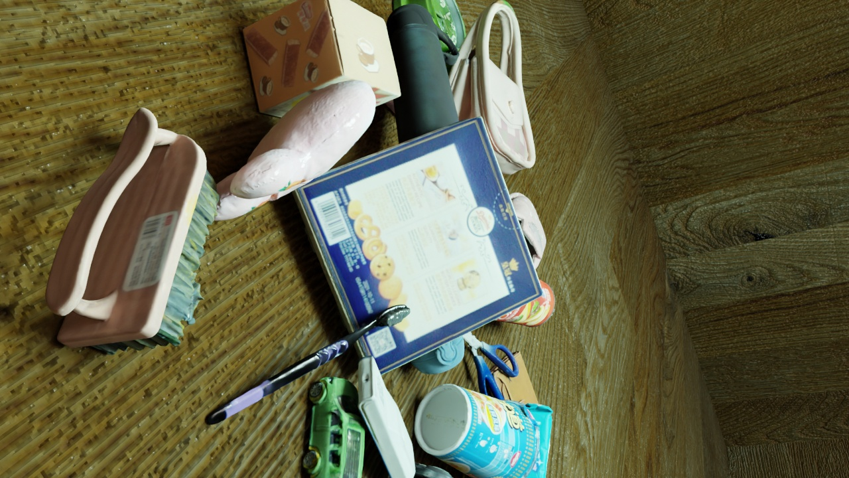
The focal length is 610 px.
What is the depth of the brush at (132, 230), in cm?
35.9
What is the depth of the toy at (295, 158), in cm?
46.3
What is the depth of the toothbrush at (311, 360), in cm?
46.1
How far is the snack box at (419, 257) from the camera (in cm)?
55.3
